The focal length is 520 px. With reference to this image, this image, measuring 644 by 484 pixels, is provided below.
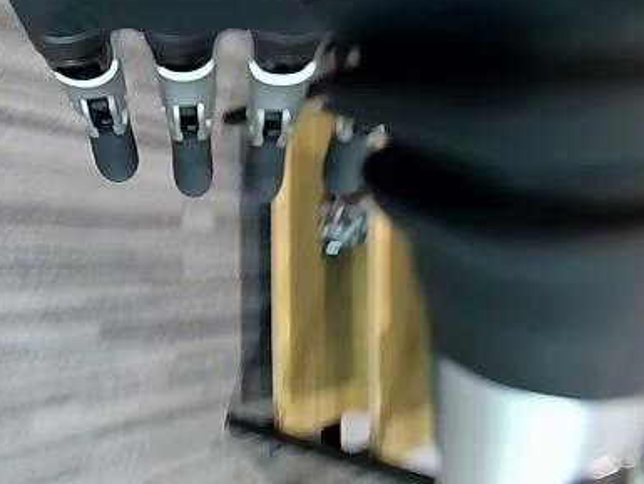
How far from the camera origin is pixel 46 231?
0.639 metres

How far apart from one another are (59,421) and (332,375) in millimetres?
447

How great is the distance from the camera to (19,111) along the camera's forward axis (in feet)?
2.019

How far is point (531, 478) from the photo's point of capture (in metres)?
0.061

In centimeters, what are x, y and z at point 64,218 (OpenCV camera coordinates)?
(-33.9, -3.0, 65.8)

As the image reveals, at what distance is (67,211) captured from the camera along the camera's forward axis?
662mm

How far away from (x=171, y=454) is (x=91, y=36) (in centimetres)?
79.6

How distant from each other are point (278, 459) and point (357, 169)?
3.024 feet

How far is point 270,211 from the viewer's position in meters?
0.956

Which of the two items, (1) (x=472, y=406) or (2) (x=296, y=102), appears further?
(2) (x=296, y=102)

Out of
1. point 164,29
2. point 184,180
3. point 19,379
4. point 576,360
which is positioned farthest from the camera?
point 19,379

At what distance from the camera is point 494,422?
2.44 inches

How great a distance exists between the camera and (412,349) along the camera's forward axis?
77.6 centimetres

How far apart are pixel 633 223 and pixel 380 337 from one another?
0.719 m

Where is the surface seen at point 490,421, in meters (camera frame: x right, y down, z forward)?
(0.020, 0.021, 0.062)

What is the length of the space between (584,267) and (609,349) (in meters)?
0.010

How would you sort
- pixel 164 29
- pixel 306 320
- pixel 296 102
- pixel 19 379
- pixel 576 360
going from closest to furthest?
pixel 576 360 → pixel 164 29 → pixel 296 102 → pixel 19 379 → pixel 306 320

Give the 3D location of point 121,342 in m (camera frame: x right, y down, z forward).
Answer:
(-0.289, 0.145, 0.718)

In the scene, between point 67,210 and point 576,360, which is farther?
point 67,210

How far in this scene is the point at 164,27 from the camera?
0.093 metres

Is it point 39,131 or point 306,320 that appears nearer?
point 39,131

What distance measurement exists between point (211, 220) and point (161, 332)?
0.202 metres

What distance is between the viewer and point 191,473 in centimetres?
80.5
